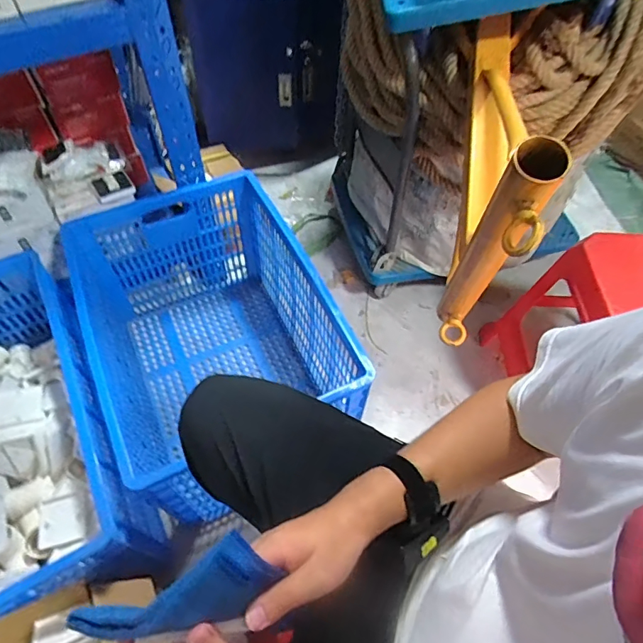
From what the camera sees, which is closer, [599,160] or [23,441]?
[23,441]

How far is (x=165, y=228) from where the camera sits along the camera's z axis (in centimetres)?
117.9

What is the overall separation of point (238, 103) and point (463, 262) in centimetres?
114.6

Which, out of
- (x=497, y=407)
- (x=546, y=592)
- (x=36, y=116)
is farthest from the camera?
(x=36, y=116)

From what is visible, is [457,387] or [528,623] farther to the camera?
[457,387]

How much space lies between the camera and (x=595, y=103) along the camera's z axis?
777 millimetres

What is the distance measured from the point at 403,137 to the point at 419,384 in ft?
2.144

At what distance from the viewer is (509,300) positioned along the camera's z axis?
136.7cm

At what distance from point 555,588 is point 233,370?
107.7 cm

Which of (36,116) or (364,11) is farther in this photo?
(36,116)

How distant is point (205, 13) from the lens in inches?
50.19

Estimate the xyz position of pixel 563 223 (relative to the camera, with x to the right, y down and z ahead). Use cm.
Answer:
(69.3, -28.2, 130.4)

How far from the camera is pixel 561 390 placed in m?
0.357

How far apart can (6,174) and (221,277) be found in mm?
601

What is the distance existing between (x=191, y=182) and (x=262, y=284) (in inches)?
15.43

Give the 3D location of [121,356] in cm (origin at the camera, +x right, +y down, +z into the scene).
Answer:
(-53.7, 9.4, 121.9)

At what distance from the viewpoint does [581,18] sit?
2.446 feet

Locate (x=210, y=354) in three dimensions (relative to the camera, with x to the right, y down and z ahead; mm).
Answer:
(-320, 95, 1310)

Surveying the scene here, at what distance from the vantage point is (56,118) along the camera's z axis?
113.1cm

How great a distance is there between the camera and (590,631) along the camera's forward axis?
252mm

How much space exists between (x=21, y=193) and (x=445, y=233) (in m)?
0.972

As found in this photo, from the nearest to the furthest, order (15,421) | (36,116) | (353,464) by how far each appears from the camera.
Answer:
1. (353,464)
2. (15,421)
3. (36,116)

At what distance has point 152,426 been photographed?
1.110 meters
